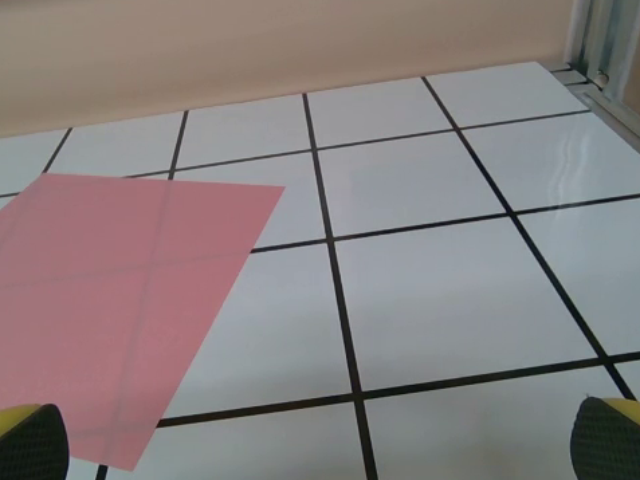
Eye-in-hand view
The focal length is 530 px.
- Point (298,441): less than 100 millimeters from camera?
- No.
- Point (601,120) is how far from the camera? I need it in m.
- 0.361 meters.
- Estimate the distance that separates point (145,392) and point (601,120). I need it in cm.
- 33.3 centimeters.
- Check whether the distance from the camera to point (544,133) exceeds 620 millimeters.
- No.
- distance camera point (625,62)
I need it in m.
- 0.424 meters.
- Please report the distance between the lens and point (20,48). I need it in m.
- 0.430 meters.
